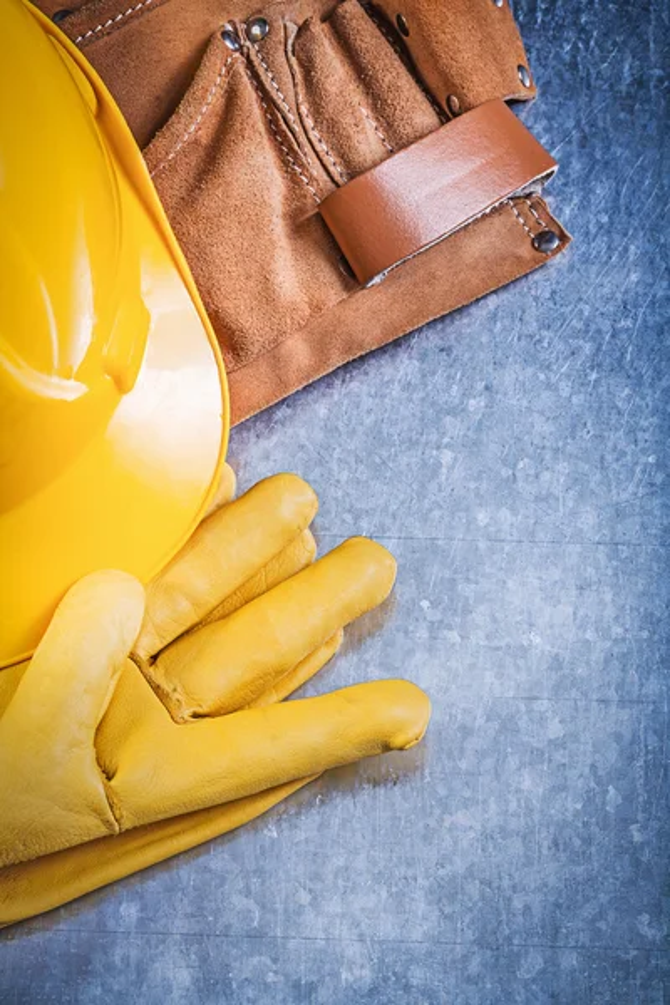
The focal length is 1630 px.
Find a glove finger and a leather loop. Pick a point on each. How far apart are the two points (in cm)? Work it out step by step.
Glove finger: at (262, 747), depth ≈ 61.1 cm
Leather loop: at (434, 188), depth ≈ 63.8 cm
Gap in the image plane ≈ 22.5 cm
Depth gap = 63.8 - 61.1 = 2.7 cm
Distance = √(gap in the image plane² + depth gap²) = √(22.5² + 2.7²) = 22.7 cm
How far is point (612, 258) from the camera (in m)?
0.688
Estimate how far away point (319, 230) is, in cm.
65.4
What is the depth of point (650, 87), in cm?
69.4
